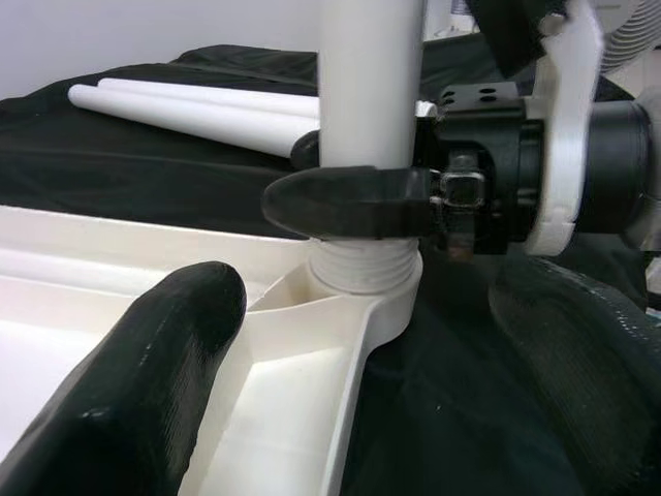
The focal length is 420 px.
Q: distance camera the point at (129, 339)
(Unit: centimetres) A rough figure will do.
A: 6
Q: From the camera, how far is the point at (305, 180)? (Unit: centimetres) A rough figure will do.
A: 14
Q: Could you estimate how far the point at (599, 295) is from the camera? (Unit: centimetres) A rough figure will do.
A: 7
